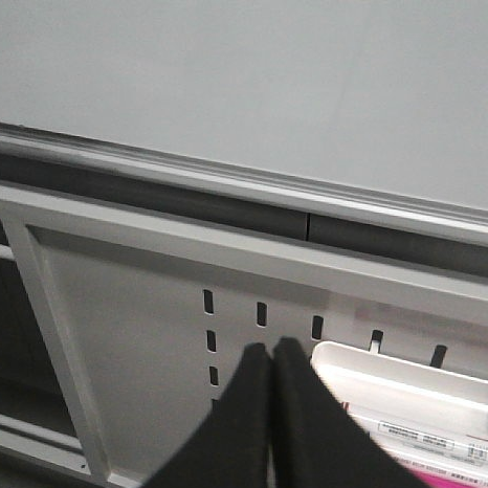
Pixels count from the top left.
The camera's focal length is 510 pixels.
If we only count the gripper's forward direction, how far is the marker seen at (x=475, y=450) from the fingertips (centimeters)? 14.6 centimeters
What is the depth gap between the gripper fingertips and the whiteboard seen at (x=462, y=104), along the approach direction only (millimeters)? 139 millimeters
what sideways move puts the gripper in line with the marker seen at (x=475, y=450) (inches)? right: 4.8 inches
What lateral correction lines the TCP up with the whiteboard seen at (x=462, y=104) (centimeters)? right: 8.6 centimeters
